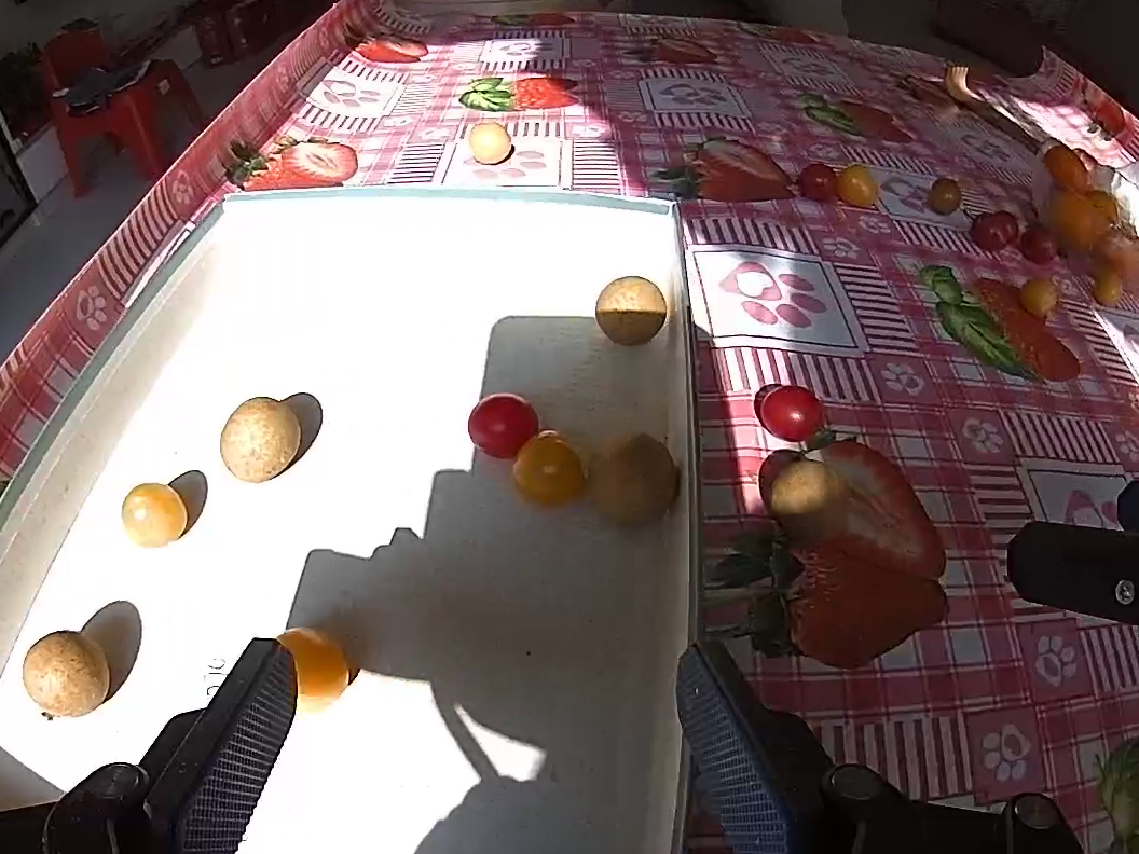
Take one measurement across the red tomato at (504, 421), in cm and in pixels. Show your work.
True size: about 2.1 cm
Endpoints: (478, 449), (525, 400)
Apparent size = sqrt((525 - 478)^2 + (449 - 400)^2) = 68 px
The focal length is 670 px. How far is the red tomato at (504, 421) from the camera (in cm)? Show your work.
Distance = focal length * true size / apparent size = 670 * 2.1 / 68 = 20.7 cm
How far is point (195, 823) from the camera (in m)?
0.069
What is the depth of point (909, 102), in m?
0.419
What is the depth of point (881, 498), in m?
0.194
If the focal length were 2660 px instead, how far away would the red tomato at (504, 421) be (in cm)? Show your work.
Distance = focal length * true size / apparent size = 2660 * 2.1 / 68 = 82.1 cm
